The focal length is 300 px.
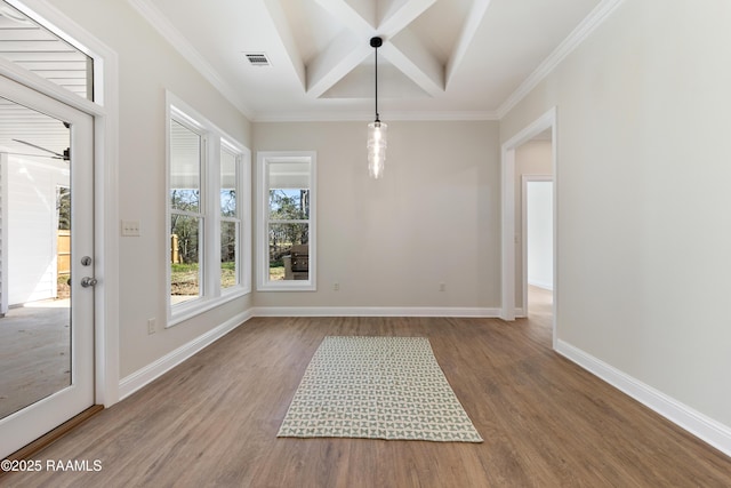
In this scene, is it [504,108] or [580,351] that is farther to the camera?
[504,108]

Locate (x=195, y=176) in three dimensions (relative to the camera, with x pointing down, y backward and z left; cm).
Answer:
(-76, -338, 190)

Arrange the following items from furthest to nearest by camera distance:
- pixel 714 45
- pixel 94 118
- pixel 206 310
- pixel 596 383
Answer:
pixel 206 310 → pixel 596 383 → pixel 94 118 → pixel 714 45

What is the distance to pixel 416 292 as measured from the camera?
4.46 meters

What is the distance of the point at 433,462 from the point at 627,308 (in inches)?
72.7

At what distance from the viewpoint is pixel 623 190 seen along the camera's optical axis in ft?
7.43

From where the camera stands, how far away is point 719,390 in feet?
5.38

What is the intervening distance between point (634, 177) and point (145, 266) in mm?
3738

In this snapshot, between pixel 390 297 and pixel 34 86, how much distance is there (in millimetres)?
3932

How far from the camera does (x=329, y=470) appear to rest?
149cm

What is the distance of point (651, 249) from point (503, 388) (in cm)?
141

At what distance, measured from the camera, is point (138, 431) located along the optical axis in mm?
1782

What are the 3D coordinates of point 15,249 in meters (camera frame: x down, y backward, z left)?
(0.03, -1.68, 1.95)

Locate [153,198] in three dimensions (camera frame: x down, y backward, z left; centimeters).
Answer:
(-37, -246, 173)

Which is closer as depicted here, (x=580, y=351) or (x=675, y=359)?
(x=675, y=359)

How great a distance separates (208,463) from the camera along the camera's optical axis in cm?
153

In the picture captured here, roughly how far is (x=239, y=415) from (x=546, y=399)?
6.95 ft

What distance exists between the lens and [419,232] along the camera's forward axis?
446 centimetres

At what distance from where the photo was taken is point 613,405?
6.76ft

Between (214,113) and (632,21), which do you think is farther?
(214,113)

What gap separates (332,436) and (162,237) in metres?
2.12

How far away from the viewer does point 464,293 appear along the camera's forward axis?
445cm

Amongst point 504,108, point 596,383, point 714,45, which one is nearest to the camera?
point 714,45
